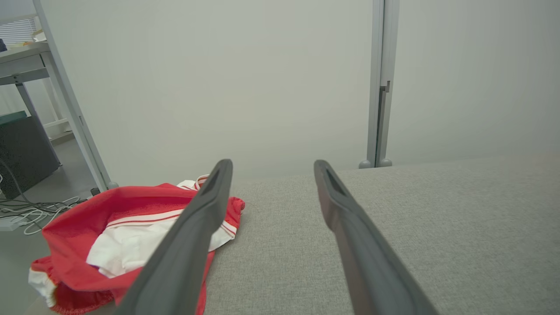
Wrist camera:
The garment at column 127, row 227 — depth? A rough figure will do. Spell it out. Twenty-four centimetres
The spot at pixel column 497, row 192 — depth? A rough figure will do. Spell it out. Thirty-two centimetres
The spot at pixel column 507, row 241 — depth? A rough figure will do. Spell it out. Twenty-three centimetres
The spot at pixel column 334, row 33 — depth? A rough figure will do. Spell it out. Sixty centimetres
The spot at pixel column 348, row 59 — depth? A rough figure will do. Spell it out. Sixty-two centimetres
The spot at pixel column 239, row 239 — depth? A rough figure will do. Spell it out. Thirty centimetres
